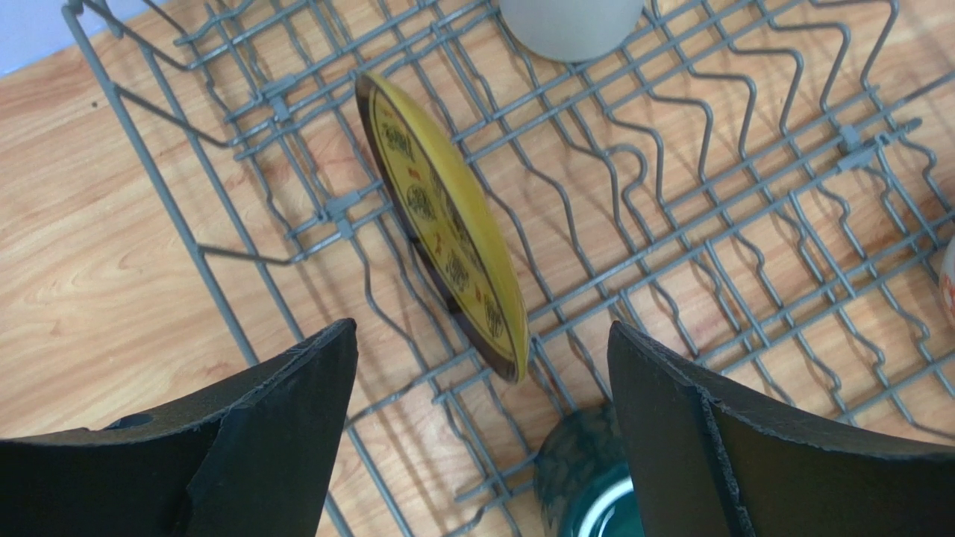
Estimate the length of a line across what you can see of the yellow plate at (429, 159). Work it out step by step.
True span ≈ 12.9 cm
Edges: (375, 74), (525, 373)
Span in the image = √((525 − 375)² + (373 − 74)²) = 335 px
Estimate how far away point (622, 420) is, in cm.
12.8
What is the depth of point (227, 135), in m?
0.307
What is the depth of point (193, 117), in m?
0.308
